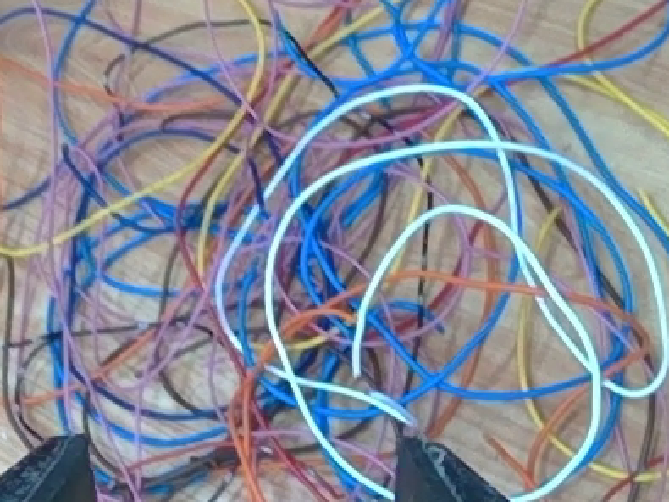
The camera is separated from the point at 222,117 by 37.2 centimeters.
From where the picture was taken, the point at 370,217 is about 34.6 centimeters away.
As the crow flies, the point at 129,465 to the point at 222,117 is 12.1 centimeters.
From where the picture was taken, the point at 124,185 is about 37.3 centimeters away.
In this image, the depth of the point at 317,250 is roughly 32.6 centimeters.
